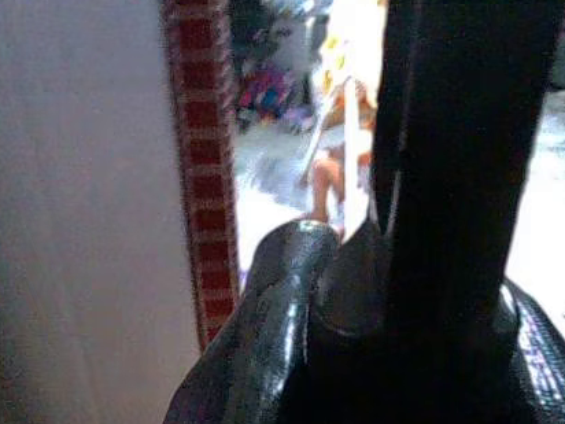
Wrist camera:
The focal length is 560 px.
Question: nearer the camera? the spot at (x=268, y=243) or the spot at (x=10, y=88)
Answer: spot at (x=268, y=243)

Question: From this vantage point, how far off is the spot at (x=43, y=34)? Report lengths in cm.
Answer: 72.6

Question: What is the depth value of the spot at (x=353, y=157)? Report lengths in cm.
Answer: 185.3

